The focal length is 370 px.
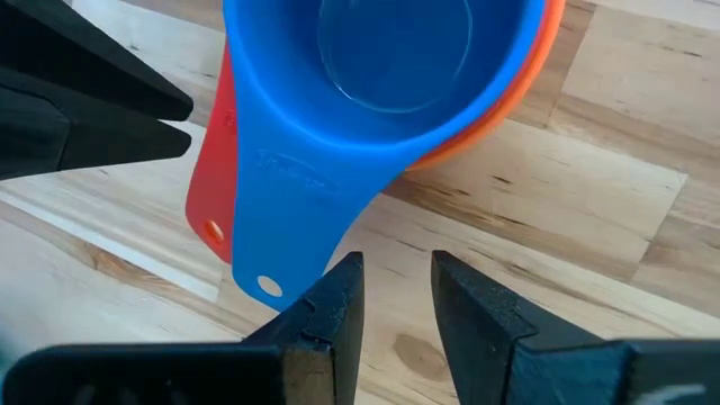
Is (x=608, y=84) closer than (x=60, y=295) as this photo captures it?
Yes

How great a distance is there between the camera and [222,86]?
10.2 cm

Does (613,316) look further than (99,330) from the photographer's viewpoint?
No

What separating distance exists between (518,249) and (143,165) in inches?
7.34

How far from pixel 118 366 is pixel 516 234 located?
0.138 metres

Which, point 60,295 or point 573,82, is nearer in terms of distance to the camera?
point 573,82

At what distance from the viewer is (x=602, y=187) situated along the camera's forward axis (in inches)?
5.23

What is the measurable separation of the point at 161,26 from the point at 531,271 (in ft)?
0.653

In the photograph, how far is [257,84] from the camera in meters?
0.092

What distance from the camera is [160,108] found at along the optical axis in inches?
5.19

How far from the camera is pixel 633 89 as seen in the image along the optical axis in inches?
4.90

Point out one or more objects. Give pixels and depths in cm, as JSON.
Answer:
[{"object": "blue cup", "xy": [393, 68], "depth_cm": 13.0}]

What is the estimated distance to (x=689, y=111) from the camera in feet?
0.399

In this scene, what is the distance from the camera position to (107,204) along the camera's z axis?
0.200 m

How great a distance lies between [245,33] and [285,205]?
0.149ft

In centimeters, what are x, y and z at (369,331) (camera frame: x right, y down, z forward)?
(0.1, 6.0, 17.1)

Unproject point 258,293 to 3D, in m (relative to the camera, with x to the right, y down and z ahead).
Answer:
(-0.036, 0.030, 0.121)

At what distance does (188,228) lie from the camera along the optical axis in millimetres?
188
